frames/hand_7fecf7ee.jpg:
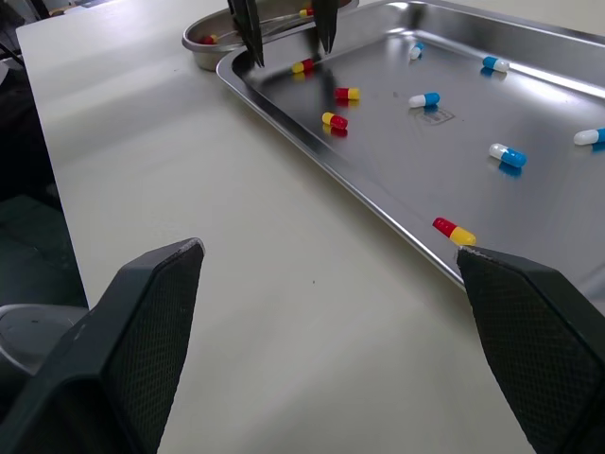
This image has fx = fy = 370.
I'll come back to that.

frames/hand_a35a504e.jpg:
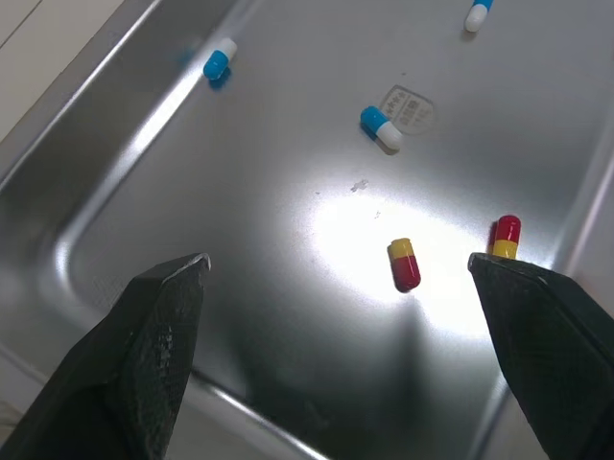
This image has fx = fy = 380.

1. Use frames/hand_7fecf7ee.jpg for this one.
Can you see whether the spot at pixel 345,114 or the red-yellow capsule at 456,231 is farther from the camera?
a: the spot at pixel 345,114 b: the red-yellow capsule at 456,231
a
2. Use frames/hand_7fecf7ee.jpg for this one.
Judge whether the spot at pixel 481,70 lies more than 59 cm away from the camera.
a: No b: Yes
a
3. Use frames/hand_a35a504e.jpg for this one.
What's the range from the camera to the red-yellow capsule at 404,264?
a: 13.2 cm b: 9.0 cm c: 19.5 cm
a
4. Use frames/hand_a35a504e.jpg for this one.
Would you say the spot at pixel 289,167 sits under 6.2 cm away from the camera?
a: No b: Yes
a
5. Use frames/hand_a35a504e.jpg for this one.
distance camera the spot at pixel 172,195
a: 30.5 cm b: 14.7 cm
b
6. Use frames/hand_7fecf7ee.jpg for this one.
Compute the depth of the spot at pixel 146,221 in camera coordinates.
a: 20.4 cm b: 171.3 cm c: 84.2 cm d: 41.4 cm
a
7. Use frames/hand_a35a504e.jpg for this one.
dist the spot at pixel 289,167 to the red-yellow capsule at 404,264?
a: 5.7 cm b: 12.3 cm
a
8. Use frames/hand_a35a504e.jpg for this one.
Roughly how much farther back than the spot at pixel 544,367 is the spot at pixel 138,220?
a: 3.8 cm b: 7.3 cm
b
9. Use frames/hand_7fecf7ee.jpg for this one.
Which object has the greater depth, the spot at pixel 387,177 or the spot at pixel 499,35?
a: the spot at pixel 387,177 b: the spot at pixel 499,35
b
